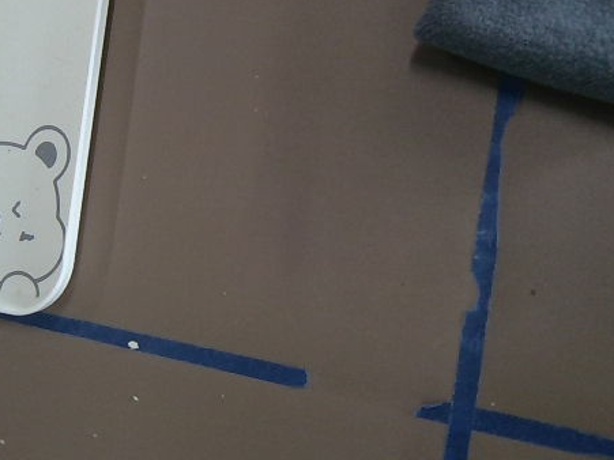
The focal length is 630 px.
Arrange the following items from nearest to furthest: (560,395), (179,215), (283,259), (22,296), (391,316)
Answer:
1. (560,395)
2. (391,316)
3. (283,259)
4. (179,215)
5. (22,296)

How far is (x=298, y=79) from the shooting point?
1.047ft

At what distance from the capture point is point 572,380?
0.264 meters

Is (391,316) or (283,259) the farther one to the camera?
(283,259)

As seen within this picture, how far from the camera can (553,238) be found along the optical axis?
0.891 ft

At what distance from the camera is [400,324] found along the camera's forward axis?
0.290 meters

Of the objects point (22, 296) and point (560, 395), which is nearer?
point (560, 395)

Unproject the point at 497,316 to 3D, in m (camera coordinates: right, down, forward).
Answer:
(0.082, 0.037, 0.276)

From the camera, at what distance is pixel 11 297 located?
369 millimetres

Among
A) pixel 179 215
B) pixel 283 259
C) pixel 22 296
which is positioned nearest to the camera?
pixel 283 259

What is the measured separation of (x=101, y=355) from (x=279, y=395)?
0.357 feet

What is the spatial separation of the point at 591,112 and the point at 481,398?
0.426ft

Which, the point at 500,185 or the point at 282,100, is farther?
the point at 282,100

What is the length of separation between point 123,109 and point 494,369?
0.240 metres

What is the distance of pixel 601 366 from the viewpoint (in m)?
0.261

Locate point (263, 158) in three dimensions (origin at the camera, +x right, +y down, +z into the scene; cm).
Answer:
(-2.2, -3.7, 32.2)

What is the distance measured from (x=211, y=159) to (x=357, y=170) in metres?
0.080

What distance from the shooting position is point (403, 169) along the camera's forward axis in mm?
296

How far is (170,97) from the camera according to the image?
345 mm

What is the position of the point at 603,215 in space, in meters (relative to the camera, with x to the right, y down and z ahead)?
(0.122, -0.006, 0.266)

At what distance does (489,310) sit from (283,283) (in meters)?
0.097

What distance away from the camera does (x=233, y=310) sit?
0.320m

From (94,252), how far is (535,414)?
0.241 metres
